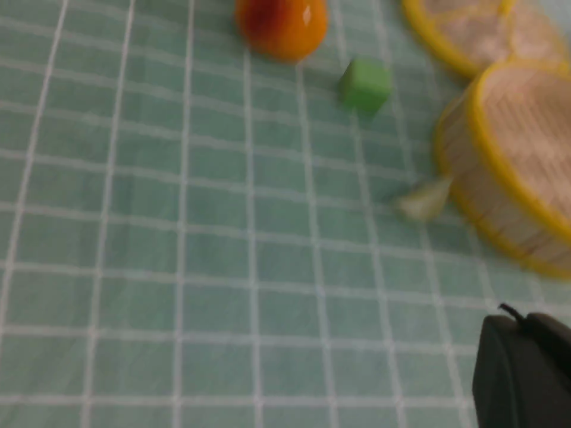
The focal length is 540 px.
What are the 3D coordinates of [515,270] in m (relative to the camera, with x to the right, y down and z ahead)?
(0.200, 0.049, 0.461)

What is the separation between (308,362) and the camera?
0.36 metres

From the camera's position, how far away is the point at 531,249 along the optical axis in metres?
0.43

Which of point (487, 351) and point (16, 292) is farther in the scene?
point (16, 292)

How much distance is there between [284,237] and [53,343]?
0.17m

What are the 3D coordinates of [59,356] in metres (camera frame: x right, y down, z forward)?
(-0.128, 0.081, 0.312)

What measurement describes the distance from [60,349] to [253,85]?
268 mm

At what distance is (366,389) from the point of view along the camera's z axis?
1.182 feet

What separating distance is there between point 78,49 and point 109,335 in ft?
0.76

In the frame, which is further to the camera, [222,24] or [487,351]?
[222,24]

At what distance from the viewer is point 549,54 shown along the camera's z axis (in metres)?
0.63

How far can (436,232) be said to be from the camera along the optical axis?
454mm

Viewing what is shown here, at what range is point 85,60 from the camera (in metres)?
0.43

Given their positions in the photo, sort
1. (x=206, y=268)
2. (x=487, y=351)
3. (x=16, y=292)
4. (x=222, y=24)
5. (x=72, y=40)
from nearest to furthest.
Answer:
(x=487, y=351)
(x=16, y=292)
(x=206, y=268)
(x=72, y=40)
(x=222, y=24)

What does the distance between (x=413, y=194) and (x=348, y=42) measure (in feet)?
0.62

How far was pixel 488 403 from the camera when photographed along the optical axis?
10.5cm

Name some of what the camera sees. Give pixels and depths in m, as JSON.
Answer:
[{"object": "dumpling", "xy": [423, 200], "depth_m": 0.450}, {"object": "steamer", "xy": [495, 197], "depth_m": 0.428}]

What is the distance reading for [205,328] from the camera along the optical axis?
34.6 cm
